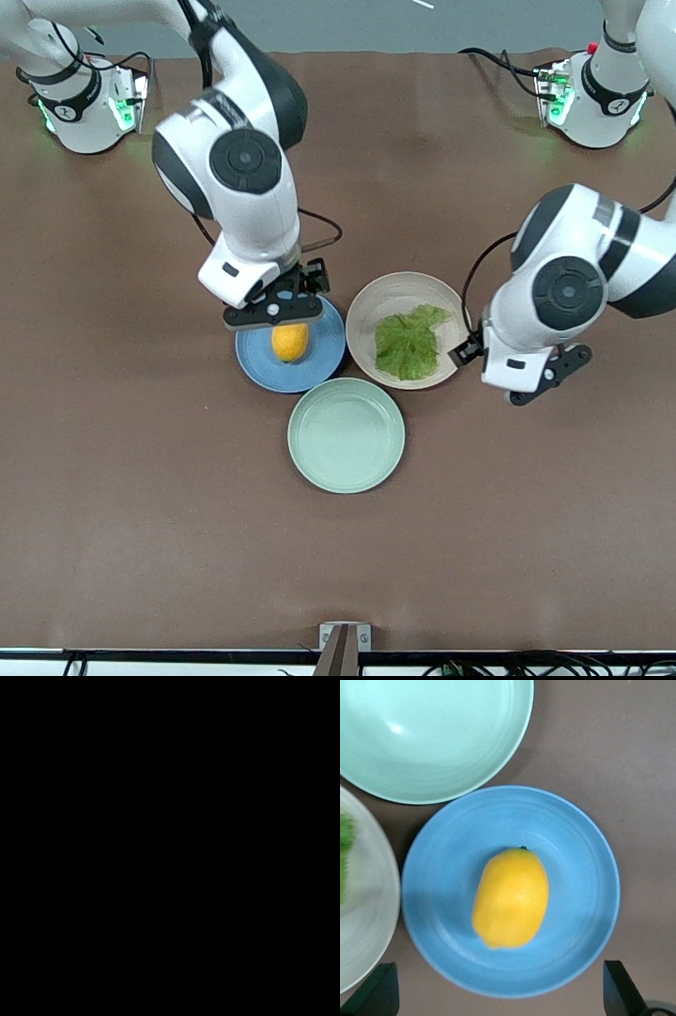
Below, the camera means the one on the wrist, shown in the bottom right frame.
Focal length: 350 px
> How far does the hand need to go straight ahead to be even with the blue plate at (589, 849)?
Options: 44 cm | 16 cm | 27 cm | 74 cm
16 cm
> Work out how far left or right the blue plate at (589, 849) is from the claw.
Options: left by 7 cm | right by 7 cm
right by 7 cm
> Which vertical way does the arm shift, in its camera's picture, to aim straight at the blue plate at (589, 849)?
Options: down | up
up
